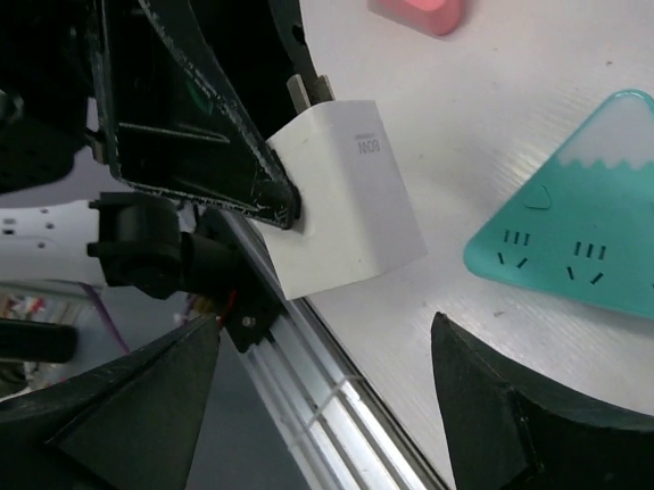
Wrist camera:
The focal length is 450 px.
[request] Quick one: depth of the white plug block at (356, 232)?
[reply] 13.3cm.
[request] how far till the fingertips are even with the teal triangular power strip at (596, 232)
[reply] 9.1cm.
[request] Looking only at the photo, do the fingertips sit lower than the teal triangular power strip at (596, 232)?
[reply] Yes.
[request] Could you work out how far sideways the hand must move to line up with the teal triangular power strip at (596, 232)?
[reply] Right 14.5cm.
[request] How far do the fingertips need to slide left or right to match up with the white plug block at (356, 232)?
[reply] Right 1.0cm.
